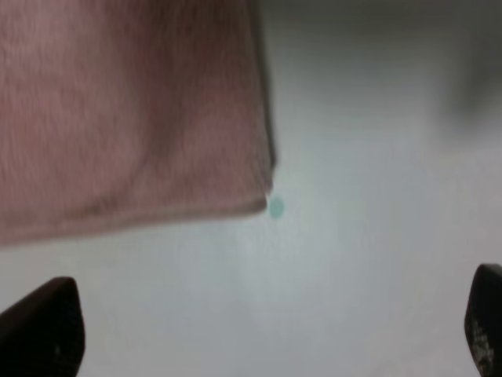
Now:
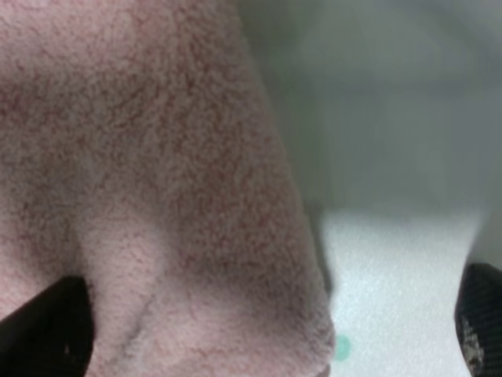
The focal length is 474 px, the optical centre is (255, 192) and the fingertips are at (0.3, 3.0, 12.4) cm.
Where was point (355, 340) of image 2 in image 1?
[289, 204]
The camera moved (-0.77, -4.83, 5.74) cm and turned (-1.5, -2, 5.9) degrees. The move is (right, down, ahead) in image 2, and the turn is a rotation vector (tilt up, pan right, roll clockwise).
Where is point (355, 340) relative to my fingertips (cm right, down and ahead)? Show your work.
Match in image 1: (289, 204)
Lens distortion: small
Corrected for the turn = (289, 204) rotated by (1.5, 2, -5.9) degrees = (306, 187)
Parallax in y = 187 - 340 = -153 px
Pixels from centre = 187 - 192 = -5 px
Depth = (focal length · move down - pixels from centre · move ahead) / parallax = (474 · (-4.83) - (-5) · 5.74) / (-153) = (-2289.42 - (-28.7)) / (-153) = -2260.72 / (-153) = 14.8 cm
Right of the camera = (x - centre x) · depth / focal length = (355 - 255) · 14.8 / 474 = 3.1 cm
Down from the camera = (y - centre y) · depth / focal length = (340 - 192) · 14.8 / 474 = 4.6 cm
Offset = (right, down, depth) - fingertips = (3.1, 4.6, 14.8) - (0.3, 3.0, 12.4) = (2.8, 1.6, 2.4) cm
Between the fingers? no
